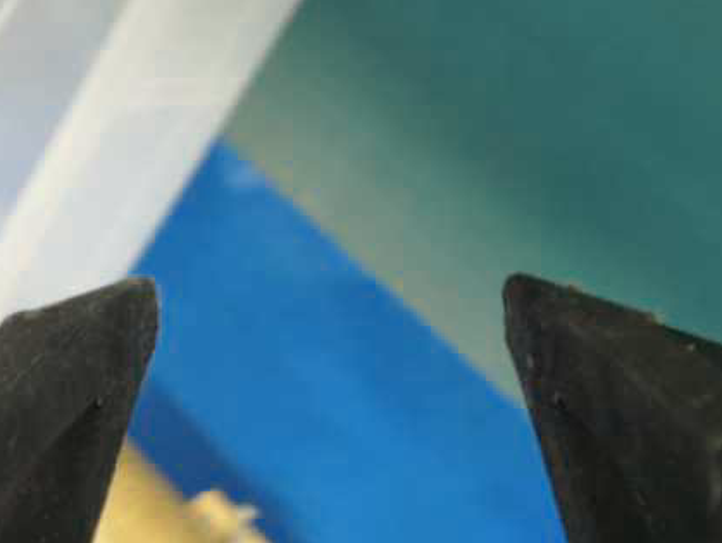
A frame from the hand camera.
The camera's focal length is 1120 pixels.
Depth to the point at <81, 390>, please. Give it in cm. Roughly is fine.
13 cm
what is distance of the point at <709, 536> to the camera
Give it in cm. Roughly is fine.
9 cm
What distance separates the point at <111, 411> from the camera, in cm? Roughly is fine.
14 cm
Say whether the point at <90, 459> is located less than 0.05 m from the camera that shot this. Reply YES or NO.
NO
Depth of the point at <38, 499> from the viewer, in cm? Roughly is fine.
13 cm
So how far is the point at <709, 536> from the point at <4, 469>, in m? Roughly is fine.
0.06 m
